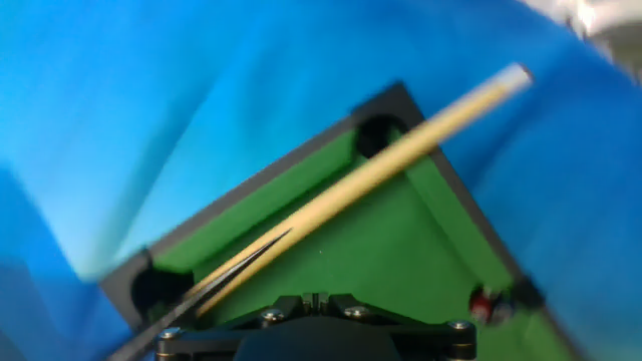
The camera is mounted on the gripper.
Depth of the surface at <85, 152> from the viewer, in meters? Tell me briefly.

The distance between the lens and the surface at <85, 152> is 0.360m.

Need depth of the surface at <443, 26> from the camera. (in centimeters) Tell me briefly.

From where the picture was taken, the surface at <443, 26> is about 34.5cm away.

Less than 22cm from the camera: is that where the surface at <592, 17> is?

no

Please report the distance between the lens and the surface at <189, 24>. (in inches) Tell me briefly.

Measured from the camera, the surface at <189, 24> is 13.6in away.

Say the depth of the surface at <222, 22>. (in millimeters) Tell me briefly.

In camera coordinates, the surface at <222, 22> has a depth of 345mm.

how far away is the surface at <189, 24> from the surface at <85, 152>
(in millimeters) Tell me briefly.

The straight-line distance between the surface at <85, 152> and the surface at <189, 24> is 130mm.

